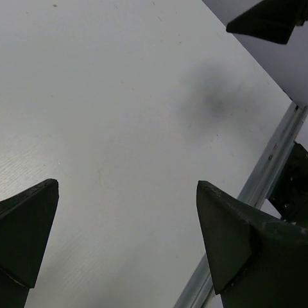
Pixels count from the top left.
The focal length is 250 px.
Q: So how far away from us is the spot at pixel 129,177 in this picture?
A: 0.386 meters
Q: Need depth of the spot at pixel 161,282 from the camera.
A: 0.353 meters
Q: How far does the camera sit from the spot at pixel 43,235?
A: 0.124 meters
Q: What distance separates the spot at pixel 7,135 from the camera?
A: 0.320 meters
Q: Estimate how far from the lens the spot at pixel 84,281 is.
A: 0.306 meters
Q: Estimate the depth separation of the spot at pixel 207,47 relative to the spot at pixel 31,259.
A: 0.496 meters
